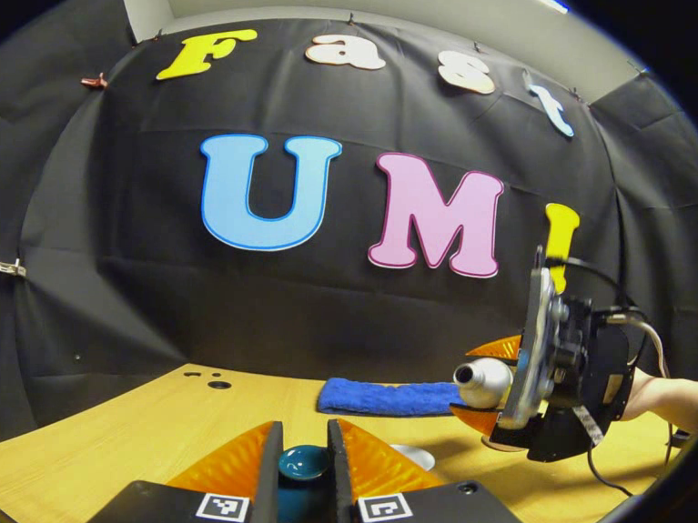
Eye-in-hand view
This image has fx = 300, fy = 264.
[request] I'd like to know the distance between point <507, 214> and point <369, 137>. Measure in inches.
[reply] 16.8 inches
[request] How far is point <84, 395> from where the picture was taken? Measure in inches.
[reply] 16.3 inches
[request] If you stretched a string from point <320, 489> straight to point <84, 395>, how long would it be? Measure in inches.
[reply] 29.8 inches
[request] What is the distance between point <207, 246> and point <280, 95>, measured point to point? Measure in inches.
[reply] 19.1 inches
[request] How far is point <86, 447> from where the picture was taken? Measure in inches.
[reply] 6.5 inches
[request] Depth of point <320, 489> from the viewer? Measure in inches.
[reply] 3.2 inches
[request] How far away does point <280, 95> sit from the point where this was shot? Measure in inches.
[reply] 24.9 inches
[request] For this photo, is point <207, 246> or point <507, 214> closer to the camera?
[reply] Point <207, 246>
